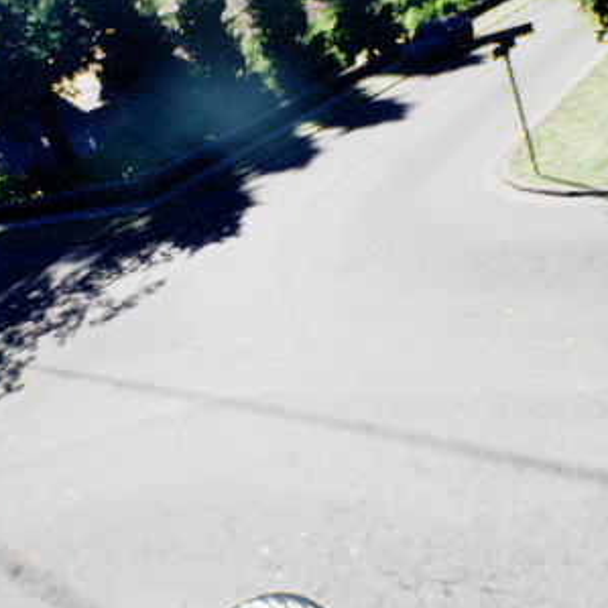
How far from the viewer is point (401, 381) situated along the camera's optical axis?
7197 mm

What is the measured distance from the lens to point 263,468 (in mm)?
6613

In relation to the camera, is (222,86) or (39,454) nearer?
(39,454)

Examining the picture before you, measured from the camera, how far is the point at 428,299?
8.62m

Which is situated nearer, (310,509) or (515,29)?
(310,509)

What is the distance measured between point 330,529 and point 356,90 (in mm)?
25043

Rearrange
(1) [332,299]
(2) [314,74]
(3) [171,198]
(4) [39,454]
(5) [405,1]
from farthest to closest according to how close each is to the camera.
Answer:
(5) [405,1]
(2) [314,74]
(3) [171,198]
(1) [332,299]
(4) [39,454]

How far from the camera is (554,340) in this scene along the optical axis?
7015 mm

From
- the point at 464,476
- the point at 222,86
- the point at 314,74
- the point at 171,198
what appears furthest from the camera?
the point at 314,74

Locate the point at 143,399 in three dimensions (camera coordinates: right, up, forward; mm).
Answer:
(-2143, -1204, 8669)

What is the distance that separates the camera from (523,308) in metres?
7.75

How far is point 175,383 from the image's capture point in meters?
8.79

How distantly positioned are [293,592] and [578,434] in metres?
2.61

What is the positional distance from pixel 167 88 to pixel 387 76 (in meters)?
10.9

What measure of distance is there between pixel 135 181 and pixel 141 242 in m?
5.81

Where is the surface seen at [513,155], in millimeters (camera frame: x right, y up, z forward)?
(3914, 2886, 12492)

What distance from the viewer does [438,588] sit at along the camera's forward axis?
491cm

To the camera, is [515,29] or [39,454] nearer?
[39,454]

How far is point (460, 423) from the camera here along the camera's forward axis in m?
6.32

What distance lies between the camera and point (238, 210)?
16.0m

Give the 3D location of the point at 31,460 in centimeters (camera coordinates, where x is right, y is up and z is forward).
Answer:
(-342, -190, 817)

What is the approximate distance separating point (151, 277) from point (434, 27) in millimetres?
20589

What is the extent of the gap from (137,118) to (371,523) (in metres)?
19.1
